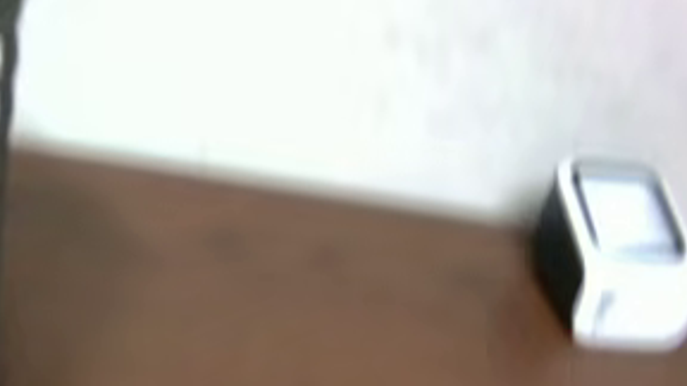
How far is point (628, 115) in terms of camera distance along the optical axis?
68.1 cm

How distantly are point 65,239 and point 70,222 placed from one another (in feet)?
0.073

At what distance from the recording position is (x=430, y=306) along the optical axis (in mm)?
590

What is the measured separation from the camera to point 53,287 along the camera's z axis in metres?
0.514

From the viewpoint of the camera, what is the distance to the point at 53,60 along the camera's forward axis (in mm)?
635

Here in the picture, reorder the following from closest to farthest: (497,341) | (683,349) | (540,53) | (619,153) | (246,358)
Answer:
(246,358)
(497,341)
(683,349)
(540,53)
(619,153)

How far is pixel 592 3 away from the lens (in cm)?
63.6

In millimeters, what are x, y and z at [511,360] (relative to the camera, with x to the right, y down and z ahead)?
(112, 117, 557)

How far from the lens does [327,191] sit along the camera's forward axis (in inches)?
27.49

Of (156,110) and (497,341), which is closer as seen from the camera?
(497,341)

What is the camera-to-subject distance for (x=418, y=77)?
2.156 ft

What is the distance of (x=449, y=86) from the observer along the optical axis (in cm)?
66.3

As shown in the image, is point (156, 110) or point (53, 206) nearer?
point (53, 206)

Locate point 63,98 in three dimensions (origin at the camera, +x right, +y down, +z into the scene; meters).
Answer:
(-0.243, -0.083, 0.652)

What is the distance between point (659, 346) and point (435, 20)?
0.293 m

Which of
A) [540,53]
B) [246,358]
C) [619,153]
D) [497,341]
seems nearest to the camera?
[246,358]

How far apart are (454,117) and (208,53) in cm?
20.9

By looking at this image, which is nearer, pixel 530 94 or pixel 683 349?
pixel 683 349

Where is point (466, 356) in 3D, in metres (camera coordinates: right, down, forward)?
(0.082, 0.113, 0.551)

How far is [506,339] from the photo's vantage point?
1.890 feet

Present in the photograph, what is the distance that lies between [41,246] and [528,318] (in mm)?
364

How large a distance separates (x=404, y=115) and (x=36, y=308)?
0.340 m

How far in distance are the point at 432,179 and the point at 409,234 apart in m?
0.062
